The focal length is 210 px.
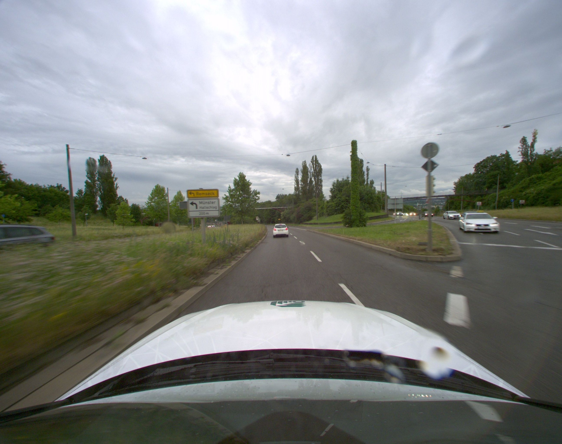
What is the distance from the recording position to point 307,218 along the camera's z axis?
6535 cm

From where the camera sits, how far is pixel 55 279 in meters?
3.34

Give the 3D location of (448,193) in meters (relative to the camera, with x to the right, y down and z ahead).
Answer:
(62.11, -10.15, 79.83)

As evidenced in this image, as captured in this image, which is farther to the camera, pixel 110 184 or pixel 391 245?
pixel 110 184

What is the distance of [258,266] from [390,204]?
28814 millimetres

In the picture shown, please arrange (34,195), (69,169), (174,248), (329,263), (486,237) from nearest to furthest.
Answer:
(174,248) < (329,263) < (486,237) < (69,169) < (34,195)

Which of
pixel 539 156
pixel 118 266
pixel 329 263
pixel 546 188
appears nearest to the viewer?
pixel 118 266

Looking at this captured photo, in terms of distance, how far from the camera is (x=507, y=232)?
45.2 ft

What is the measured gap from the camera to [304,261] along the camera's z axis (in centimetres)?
832

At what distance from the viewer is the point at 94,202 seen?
72960 millimetres

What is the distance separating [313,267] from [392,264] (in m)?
2.72

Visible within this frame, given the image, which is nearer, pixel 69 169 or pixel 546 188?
pixel 69 169

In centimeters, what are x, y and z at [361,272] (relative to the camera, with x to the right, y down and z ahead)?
(226, 152, 625)

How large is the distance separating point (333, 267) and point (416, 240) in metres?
7.24

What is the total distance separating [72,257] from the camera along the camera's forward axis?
4.63 metres

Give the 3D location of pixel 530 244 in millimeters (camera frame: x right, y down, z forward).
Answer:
(11353, 1067, 9719)

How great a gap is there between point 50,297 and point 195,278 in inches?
114

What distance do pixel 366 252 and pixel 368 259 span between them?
5.69ft

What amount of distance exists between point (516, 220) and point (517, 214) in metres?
4.98

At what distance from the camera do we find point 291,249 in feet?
39.6

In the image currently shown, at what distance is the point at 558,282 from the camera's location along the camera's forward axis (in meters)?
4.71

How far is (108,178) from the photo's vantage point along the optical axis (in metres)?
78.7

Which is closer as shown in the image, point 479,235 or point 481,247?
point 481,247
